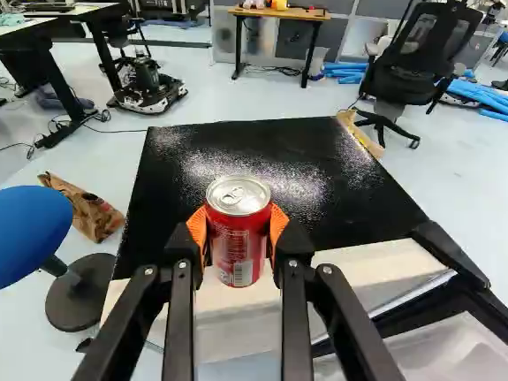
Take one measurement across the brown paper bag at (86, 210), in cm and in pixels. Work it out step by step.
True size ≈ 44.6 cm
Endpoints: (40, 175), (113, 232)
Size in the image = √((113 − 40)² + (232 − 175)²) = 93 px
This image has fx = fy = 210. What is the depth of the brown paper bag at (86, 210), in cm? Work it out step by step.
Distance = focal length × true size ÷ size in the image = 210 × 44.6 ÷ 93 = 100.7 cm
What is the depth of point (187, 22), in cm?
454.7
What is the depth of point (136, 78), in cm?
214.9
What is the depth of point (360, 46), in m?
2.649
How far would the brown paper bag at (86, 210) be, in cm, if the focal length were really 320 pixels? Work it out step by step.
Distance = focal length × true size ÷ size in the image = 320 × 44.6 ÷ 93 = 153.5 cm
